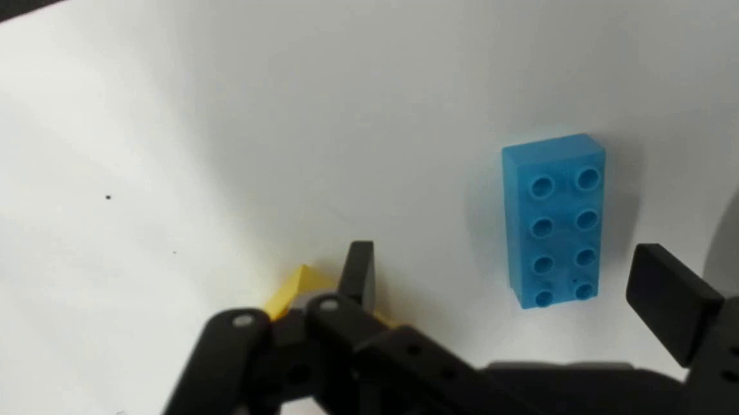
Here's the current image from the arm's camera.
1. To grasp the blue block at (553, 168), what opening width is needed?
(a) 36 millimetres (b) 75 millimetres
(a) 36 millimetres
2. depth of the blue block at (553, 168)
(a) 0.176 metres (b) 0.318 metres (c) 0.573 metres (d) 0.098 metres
(a) 0.176 metres
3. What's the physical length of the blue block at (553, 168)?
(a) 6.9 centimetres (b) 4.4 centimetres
(a) 6.9 centimetres
